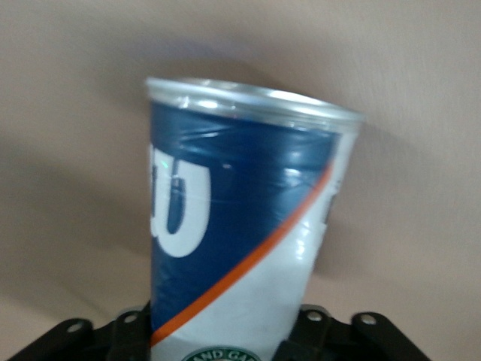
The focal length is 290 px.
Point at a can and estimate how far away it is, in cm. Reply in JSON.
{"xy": [249, 159], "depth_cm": 9.7}
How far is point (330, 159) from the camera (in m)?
0.110
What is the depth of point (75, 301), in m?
0.199
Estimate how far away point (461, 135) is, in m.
0.131
